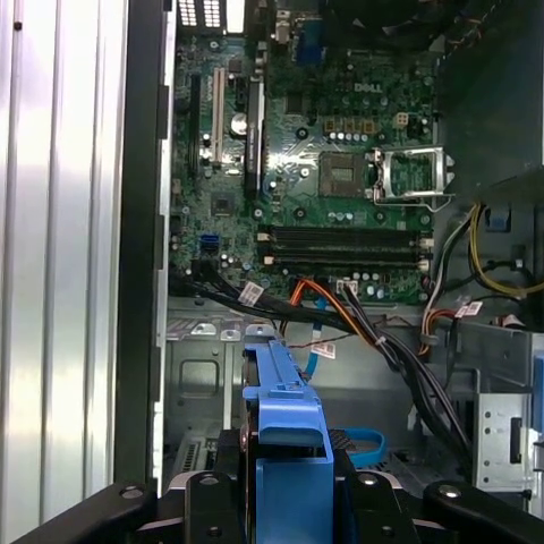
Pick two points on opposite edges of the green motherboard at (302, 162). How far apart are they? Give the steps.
Physical size ≈ 20.4 cm
Opposite edges: (295, 276), (309, 59)
Size in the image = √((309 - 295)² + (276 - 59)²) = 217 px
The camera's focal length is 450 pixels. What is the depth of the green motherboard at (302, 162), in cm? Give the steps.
Distance = focal length × physical size / size in the image = 450 × 20.4 / 217 = 42.3 cm
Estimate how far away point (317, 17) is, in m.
0.379
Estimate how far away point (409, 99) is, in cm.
42.1
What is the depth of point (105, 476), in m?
0.422
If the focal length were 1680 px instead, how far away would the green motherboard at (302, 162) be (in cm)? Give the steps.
Distance = focal length × physical size / size in the image = 1680 × 20.4 / 217 = 157.9 cm
